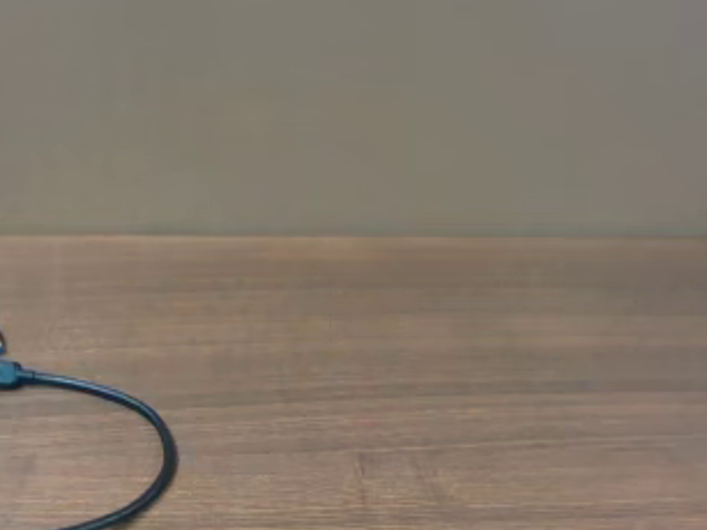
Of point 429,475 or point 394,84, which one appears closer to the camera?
point 429,475

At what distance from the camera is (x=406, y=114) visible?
60.4 cm

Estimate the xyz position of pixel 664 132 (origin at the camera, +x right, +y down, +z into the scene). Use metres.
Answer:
(0.250, -0.106, 0.645)

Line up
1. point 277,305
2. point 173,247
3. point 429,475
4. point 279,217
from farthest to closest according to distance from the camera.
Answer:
point 279,217 > point 173,247 > point 277,305 > point 429,475

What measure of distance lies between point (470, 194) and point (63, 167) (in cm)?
33.3

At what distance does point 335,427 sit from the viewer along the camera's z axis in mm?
398

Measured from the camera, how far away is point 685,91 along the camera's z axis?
0.632m

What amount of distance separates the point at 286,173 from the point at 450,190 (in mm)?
137

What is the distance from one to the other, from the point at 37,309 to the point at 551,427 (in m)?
0.331

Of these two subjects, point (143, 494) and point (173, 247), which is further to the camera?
point (173, 247)

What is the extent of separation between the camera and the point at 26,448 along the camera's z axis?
357 millimetres

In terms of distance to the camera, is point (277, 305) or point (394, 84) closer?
point (277, 305)

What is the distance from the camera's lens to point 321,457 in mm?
375

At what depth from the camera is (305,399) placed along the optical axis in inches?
16.52

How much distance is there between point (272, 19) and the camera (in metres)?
0.558

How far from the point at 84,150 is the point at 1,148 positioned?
0.064 metres

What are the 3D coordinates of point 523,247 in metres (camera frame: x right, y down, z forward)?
(0.138, -0.013, 0.638)

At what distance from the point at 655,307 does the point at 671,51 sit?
20.2 cm

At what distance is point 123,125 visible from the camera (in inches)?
22.58

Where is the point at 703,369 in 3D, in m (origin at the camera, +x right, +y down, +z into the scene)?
(0.218, 0.067, 0.490)

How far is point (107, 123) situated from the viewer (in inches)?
22.46

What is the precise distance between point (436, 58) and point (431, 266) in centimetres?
15.7

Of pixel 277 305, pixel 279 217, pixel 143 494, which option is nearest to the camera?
pixel 143 494
